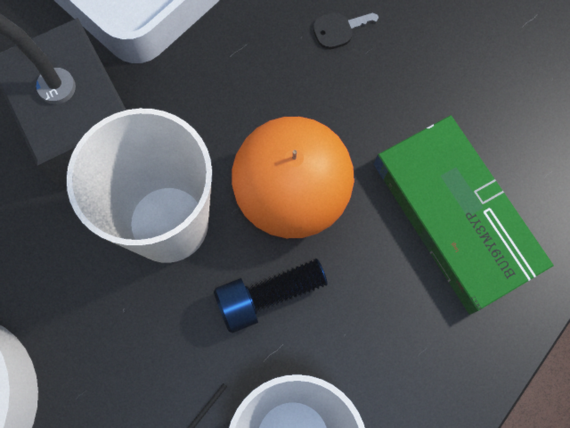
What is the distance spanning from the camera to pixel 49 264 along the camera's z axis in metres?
0.451

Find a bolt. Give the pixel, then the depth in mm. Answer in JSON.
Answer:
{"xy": [279, 288], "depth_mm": 428}

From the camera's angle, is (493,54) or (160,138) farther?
(493,54)

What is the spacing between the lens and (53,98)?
0.419 m

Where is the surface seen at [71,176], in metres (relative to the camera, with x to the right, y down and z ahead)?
(-0.116, -0.020, 0.361)

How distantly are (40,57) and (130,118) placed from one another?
0.073m

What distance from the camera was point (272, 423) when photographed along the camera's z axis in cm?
42.1

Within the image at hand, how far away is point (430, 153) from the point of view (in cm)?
45.4

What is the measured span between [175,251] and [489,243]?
0.671 ft

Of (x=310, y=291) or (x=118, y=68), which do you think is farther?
(x=118, y=68)

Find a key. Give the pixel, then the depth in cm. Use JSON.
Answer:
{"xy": [338, 28], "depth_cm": 50.0}

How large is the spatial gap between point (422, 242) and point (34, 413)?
279 millimetres

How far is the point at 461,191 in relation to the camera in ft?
1.467

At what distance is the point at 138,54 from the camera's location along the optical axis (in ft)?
1.581

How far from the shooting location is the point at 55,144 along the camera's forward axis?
41.6 centimetres

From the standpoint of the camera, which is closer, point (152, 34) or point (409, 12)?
point (152, 34)

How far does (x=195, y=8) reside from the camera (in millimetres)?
489

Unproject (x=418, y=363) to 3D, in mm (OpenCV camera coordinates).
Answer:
(88, 98, 437)

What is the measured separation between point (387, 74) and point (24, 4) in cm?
28.1
